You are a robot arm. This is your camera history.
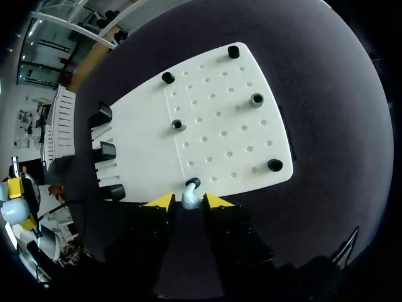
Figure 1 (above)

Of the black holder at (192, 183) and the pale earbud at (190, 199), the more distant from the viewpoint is the black holder.
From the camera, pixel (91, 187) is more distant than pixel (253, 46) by 12 centimeters.
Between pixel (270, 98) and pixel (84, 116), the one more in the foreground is pixel (270, 98).
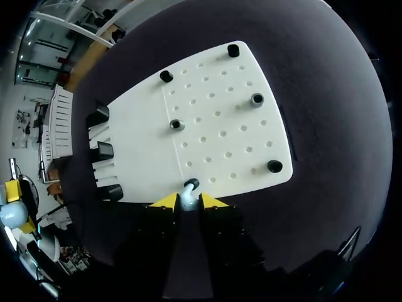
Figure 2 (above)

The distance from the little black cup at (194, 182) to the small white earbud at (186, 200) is 3 centimeters.
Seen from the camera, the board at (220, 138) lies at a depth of 12 centimeters.
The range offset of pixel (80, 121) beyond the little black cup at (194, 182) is 11 centimeters.
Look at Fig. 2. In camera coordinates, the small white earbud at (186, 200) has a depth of 9 centimeters.
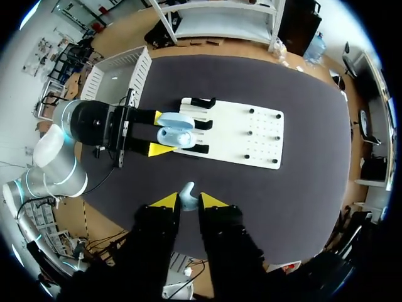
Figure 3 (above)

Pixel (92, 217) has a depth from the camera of 140 centimeters.
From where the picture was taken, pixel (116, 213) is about 40 centimeters away.
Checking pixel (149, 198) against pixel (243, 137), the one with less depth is pixel (243, 137).
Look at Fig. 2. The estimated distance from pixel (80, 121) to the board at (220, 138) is 33 centimeters.
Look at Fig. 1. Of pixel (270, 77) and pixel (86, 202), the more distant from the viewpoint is pixel (86, 202).
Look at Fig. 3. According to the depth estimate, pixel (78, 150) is 109 centimeters from the camera.
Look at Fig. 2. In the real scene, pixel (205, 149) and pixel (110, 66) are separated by 26 centimeters, point to point.
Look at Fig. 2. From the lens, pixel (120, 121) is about 17 centimeters away.
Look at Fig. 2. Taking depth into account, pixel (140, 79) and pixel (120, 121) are 7 centimeters apart.
